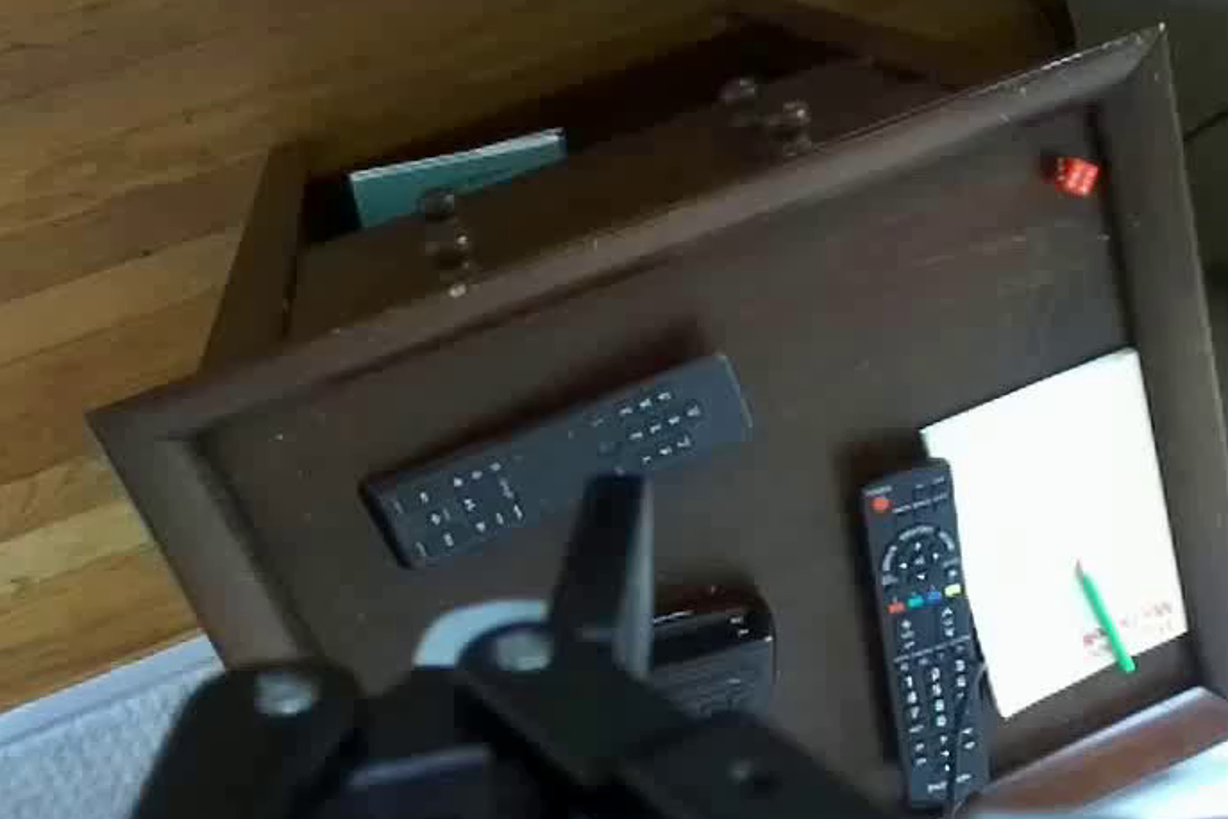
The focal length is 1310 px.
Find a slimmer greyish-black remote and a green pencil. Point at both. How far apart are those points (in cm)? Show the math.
Slimmer greyish-black remote: pixel (903, 501), depth: about 67.1 cm
Green pencil: pixel (1093, 599), depth: about 72.9 cm
Difference in the image plane: about 12.8 cm
Depth difference = 72.9 - 67.1 = 5.8 cm
Straight-line distance = sqrt(difference in the image plane^2 + depth difference^2) = sqrt(12.8^2 + 5.8^2) = 14.1 cm
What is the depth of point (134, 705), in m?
1.305
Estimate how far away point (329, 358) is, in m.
0.581
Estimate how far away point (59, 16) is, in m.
1.124
